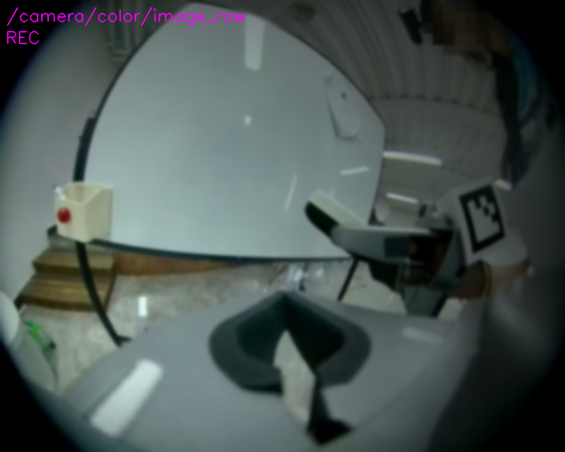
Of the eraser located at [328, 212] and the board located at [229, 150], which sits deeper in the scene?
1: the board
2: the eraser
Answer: 1
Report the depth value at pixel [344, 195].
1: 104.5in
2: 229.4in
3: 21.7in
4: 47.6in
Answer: 3
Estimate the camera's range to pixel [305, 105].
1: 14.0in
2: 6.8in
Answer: 1
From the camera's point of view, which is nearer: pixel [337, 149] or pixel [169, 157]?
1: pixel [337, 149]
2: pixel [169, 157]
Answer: 2
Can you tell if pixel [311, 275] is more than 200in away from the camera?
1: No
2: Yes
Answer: 1
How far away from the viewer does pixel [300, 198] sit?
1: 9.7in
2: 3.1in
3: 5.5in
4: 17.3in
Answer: 4
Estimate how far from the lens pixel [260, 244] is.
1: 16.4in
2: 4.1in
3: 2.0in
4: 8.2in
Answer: 1
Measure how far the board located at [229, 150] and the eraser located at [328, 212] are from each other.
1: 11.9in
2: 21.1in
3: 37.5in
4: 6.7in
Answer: 1
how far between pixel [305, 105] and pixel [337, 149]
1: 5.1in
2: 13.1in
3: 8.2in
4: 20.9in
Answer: 3
